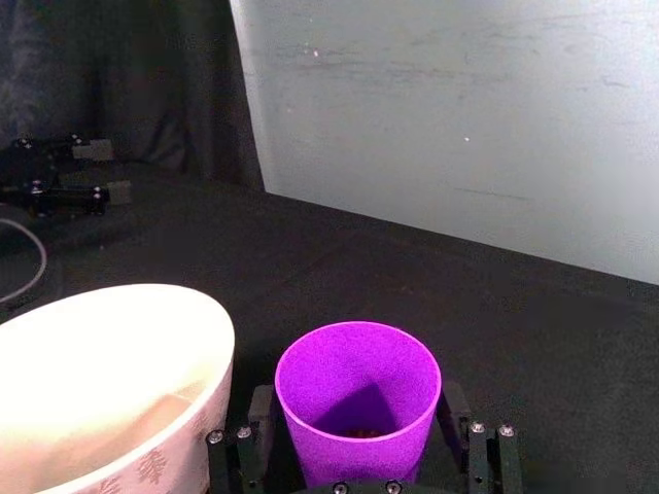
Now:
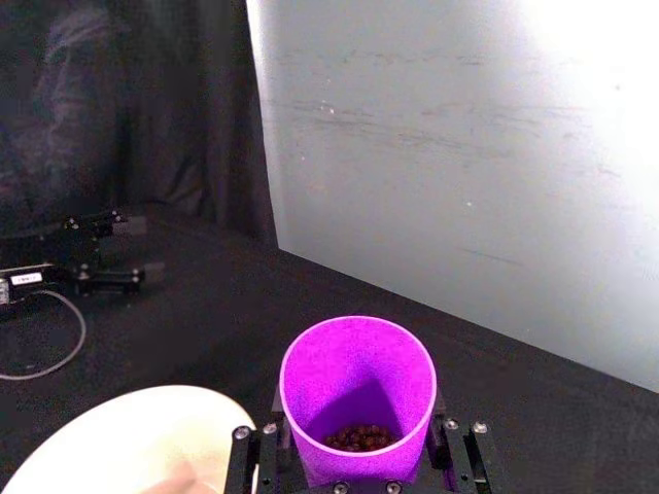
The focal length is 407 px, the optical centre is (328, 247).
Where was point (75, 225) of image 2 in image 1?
[28, 145]
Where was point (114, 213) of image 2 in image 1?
[75, 136]
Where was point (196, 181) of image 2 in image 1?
[177, 139]
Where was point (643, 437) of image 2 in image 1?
out of view
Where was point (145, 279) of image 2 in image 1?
[110, 198]
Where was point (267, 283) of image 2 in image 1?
[252, 221]
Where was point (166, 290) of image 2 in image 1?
[142, 233]
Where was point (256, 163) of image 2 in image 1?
[240, 117]
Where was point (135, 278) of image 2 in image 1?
[96, 195]
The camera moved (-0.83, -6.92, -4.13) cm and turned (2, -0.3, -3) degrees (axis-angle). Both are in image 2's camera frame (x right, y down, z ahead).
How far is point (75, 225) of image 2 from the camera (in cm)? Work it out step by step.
Match in image 1: (28, 145)
Lens distortion: small
With the camera's turn undone = (28, 145) rotated by (-2, 0.3, 3) degrees = (39, 145)
Disparity in y = 145 − 225 = -80 px
Pixels from centre = 145 − 247 = -102 px
Depth = (focal length × move down − pixels from centre × move ahead) / disparity = (407 × (-6.92) − (-102) × (-4.13)) / (-80) = (-2816.44 − 421.26) / (-80) = -3237.7 / (-80) = 40.5 cm
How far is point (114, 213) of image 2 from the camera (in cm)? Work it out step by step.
Match in image 1: (75, 136)
Lens distortion: small
With the camera's turn undone = (75, 136) rotated by (-2, 0.3, 3) degrees = (86, 139)
Disparity in y = 139 − 213 = -74 px
Pixels from centre = 139 − 247 = -108 px
Depth = (focal length × move down − pixels from centre × move ahead) / disparity = (407 × (-6.92) − (-108) × (-4.13)) / (-74) = (-2816.44 − 446.04) / (-74) = -3262.48 / (-74) = 44.1 cm
